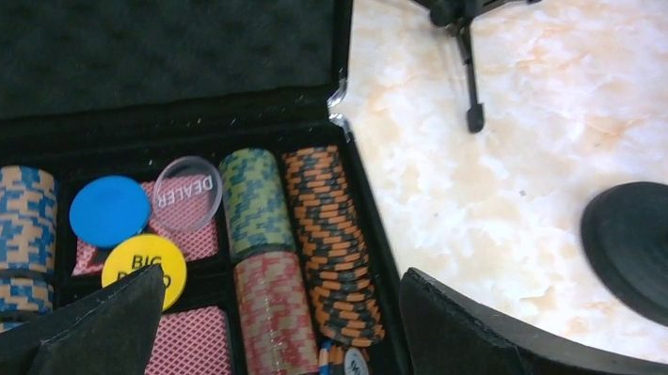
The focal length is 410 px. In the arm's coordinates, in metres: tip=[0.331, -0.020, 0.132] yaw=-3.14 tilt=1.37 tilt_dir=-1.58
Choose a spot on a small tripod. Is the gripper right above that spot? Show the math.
Small tripod: pixel (457, 23)
Spot straight below the gripper: (272, 329)
Error right in the picture ≈ 0.163 m
Error up in the picture ≈ 0.276 m
Picture right, in the arm's axes = (cos(yaw), sin(yaw)) = (cos(-3.14), sin(-3.14)) = (-1.000, -0.002)
Picture up, in the arm's axes = (-sin(yaw), cos(yaw)) = (0.002, -1.000)
Move = error right × picture right + error up × picture up = 0.163 × (-1.000, -0.002) + 0.276 × (0.002, -1.000) = (-0.162, -0.276) m
New position = tip + move = (0.331, -0.020) + (-0.162, -0.276) = (0.169, -0.296) m
Length of the move = √((-0.162)² + (-0.276)²) = 0.320 m
Lined up (within 0.02 m)? 0.320 ≥ 0.02, so no
